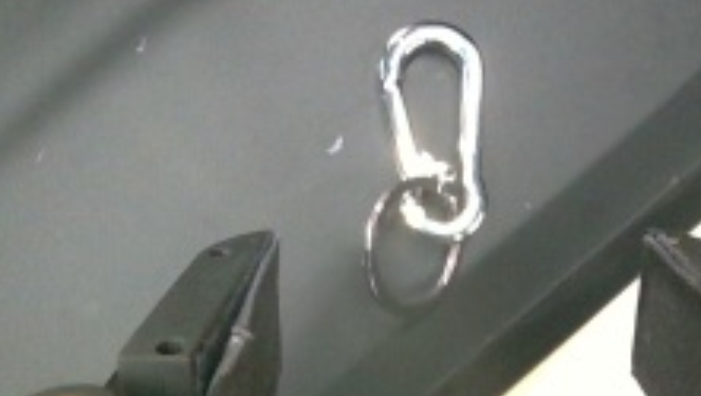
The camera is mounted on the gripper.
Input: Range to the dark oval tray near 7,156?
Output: 6.1 in
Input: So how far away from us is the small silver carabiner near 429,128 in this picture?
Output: 6.2 in
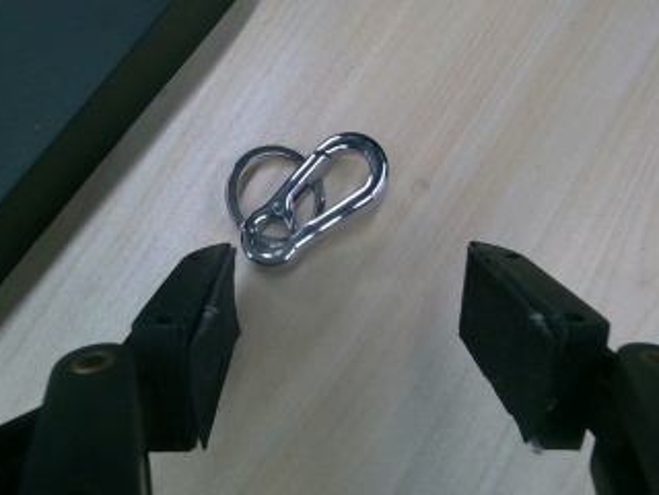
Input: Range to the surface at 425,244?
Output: 5.6 in
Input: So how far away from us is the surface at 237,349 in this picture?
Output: 5.1 in
